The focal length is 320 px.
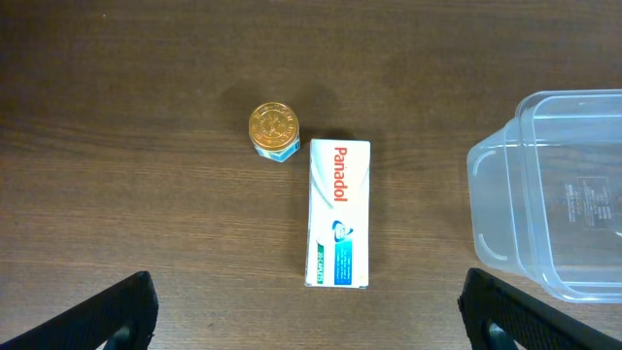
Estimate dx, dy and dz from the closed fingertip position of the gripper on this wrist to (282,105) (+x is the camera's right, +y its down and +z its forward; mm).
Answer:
(-23, -89, 154)

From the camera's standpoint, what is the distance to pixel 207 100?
1.005ft

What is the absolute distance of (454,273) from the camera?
0.916 ft

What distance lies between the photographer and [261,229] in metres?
0.284

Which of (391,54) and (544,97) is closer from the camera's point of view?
(544,97)

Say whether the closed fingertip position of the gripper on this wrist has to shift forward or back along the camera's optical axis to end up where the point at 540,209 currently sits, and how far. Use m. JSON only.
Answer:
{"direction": "forward", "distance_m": 0.099}

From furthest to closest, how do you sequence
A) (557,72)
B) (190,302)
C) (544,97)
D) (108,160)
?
1. (557,72)
2. (108,160)
3. (190,302)
4. (544,97)

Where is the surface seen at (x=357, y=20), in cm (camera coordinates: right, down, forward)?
(4.6, -16.0, 32.4)

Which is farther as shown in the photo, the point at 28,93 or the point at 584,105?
the point at 28,93

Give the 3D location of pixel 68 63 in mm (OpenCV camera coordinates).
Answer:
(-244, -113, 312)

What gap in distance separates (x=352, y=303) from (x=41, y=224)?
28.9 cm

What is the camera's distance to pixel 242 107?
0.305 meters

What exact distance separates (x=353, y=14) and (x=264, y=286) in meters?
0.282

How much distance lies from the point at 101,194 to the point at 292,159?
178 mm

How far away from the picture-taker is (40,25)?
1.048 feet

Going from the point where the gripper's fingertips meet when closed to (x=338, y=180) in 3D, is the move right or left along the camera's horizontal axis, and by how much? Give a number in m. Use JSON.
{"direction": "right", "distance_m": 0.023}

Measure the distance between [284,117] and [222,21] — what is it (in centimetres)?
15.1

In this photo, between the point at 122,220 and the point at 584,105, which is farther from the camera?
the point at 122,220

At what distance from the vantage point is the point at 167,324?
0.269 m

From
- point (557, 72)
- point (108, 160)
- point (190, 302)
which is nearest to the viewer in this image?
point (190, 302)

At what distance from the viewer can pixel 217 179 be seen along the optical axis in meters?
0.292

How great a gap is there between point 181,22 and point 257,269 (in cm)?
25.8

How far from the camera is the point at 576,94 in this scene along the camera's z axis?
201 mm

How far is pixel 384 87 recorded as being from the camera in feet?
1.020

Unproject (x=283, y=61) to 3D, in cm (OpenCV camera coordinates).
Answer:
(-2.9, -11.4, 31.5)

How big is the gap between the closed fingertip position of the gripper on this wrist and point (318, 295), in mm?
193

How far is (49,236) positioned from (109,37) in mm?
201
